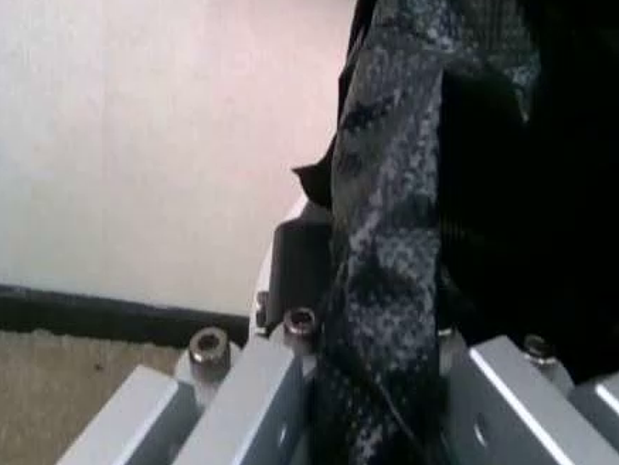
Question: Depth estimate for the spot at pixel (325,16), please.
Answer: 0.395m

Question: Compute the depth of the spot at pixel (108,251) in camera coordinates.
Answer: 0.498m

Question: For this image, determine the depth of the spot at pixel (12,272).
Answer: 0.498m

